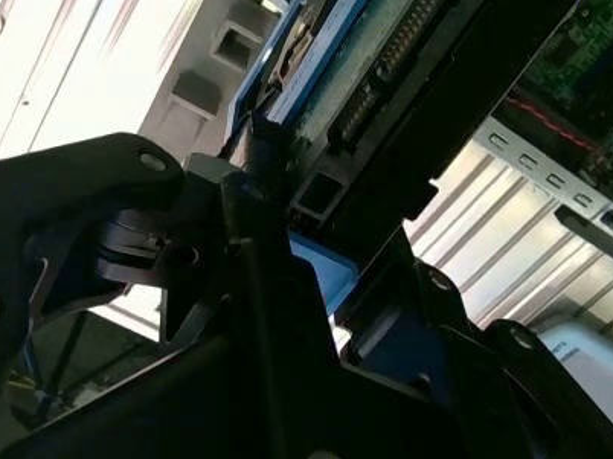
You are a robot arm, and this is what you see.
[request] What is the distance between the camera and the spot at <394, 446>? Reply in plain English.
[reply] The z-distance from the camera to the spot at <394, 446> is 8.4 centimetres.
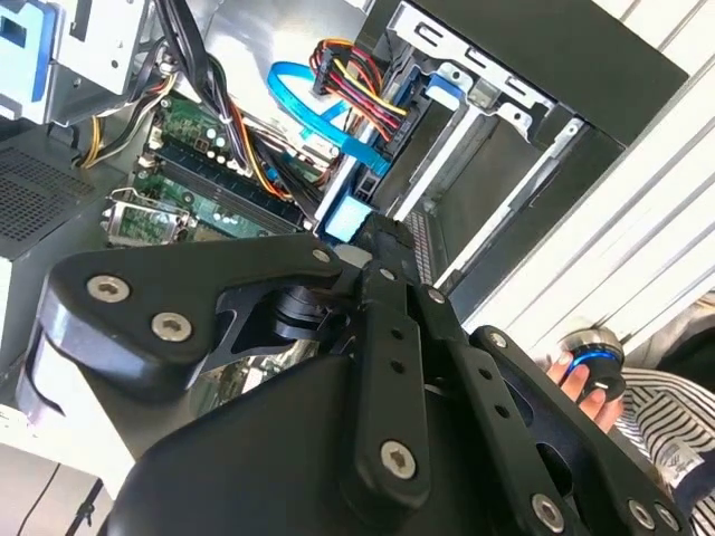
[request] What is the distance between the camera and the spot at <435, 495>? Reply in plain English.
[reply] The z-distance from the camera to the spot at <435, 495> is 7.0 centimetres.
